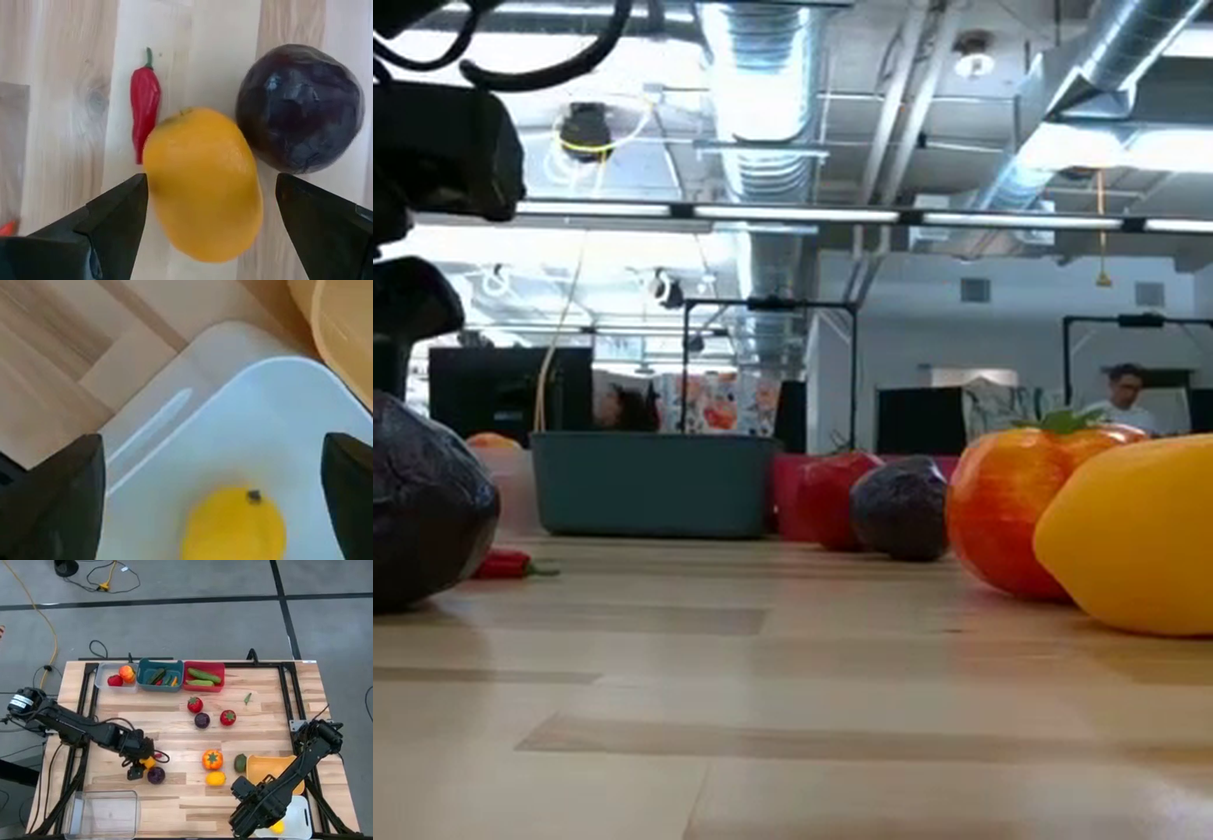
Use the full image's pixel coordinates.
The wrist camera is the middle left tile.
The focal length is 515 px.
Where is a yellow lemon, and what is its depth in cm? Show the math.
Location: (232, 546)
Edge pixels: (181, 549), (284, 549)
Size in the image = 284 - 181 = 103 px
Physical size ≈ 5.0 cm
Distance from the camera = focal length · physical size / size in the image = 515 · 5.0 / 103 = 25.0 cm
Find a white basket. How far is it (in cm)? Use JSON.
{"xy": [288, 400], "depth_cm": 25.6}
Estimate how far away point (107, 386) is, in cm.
25.3
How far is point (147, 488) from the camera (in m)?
0.265
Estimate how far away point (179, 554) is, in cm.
27.1
